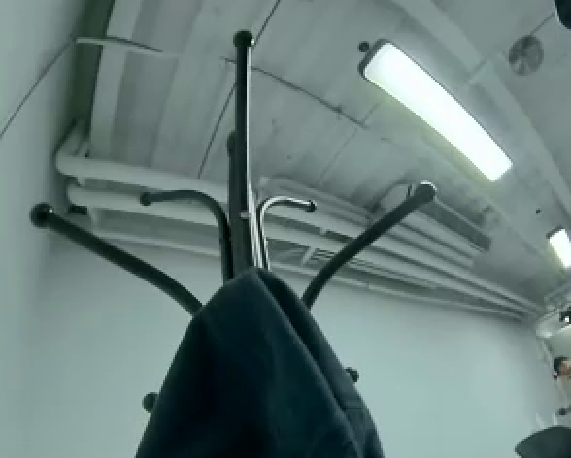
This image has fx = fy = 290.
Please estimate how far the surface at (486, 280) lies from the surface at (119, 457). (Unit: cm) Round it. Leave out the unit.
372

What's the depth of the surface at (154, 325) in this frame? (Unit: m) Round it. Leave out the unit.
1.38

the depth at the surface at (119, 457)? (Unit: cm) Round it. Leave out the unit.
88

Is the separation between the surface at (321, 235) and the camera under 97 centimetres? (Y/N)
N

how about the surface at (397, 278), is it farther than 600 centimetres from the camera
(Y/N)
N

